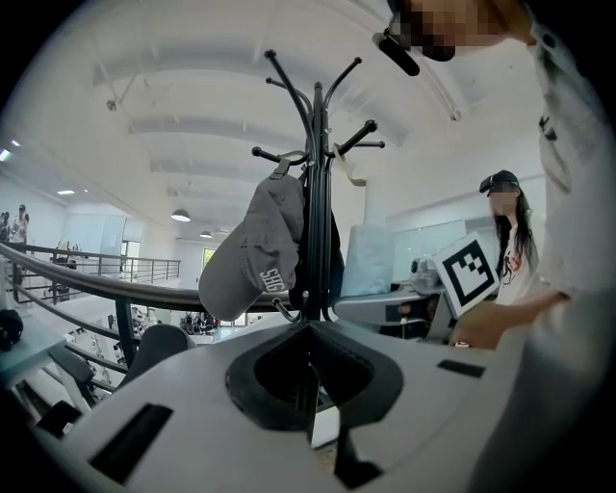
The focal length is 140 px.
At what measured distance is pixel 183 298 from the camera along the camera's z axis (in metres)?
0.417

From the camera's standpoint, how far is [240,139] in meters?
2.567

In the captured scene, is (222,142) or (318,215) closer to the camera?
(318,215)

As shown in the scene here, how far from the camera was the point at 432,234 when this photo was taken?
2.943 meters

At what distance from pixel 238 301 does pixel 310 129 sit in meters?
0.349

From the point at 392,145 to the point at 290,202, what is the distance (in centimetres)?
346.6

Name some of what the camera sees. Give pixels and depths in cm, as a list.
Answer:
- grey cap (257, 255): 18.2 cm
- black coat stand (315, 192): 25.9 cm

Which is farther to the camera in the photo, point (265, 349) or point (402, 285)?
point (402, 285)

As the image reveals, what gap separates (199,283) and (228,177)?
15.070ft

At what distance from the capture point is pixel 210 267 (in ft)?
0.579

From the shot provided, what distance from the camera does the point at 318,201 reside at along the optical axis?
0.260 metres

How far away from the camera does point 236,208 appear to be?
4.952m

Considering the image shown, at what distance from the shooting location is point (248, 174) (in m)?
3.687

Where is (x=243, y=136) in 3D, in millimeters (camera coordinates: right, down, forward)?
(-1376, -2402, 2513)

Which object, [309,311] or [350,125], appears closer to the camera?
[309,311]

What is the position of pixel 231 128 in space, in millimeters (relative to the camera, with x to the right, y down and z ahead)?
(-1546, -2446, 2270)

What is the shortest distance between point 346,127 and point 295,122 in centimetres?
99.5

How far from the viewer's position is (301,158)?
0.910ft
